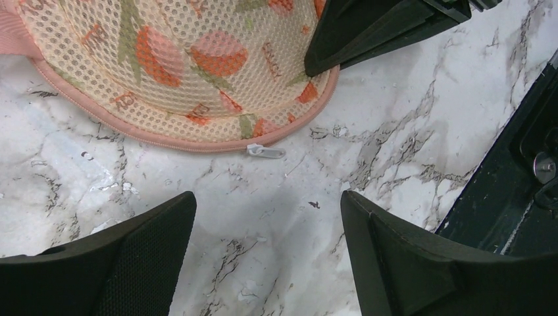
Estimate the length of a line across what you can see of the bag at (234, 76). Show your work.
Physical size ≈ 15.9 cm
Edges: (44, 76), (337, 76)
Apparent size = 337 − 44 = 293 px
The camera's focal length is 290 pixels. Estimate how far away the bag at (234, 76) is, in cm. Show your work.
Depth = focal length × physical size / apparent size = 290 × 15.9 / 293 = 15.7 cm
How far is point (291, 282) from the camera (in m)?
0.181
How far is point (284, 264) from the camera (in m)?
0.180
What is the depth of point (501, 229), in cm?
24.5
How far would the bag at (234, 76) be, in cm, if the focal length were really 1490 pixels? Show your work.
Depth = focal length × physical size / apparent size = 1490 × 15.9 / 293 = 80.9 cm
